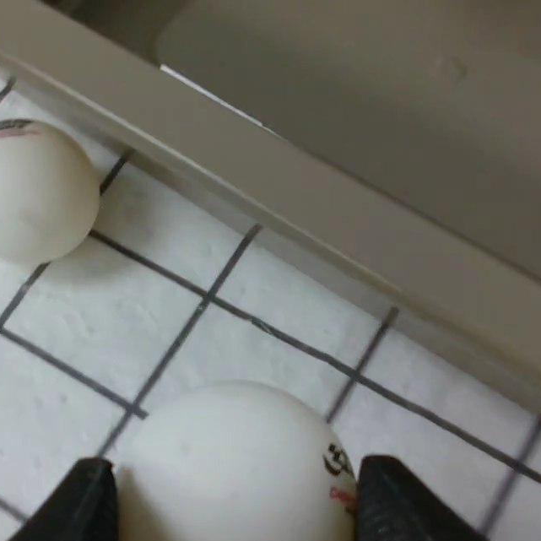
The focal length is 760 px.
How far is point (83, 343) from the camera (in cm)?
20.9
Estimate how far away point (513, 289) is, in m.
0.112
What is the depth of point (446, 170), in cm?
21.7
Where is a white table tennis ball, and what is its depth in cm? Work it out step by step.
Location: (236, 478)
Opposite edges: (118, 495), (354, 495)
Apparent size = 354 - 118 = 236 px
Real size ≈ 3.4 cm
Distance = focal length · real size / apparent size = 760 · 3.4 / 236 = 10.9 cm
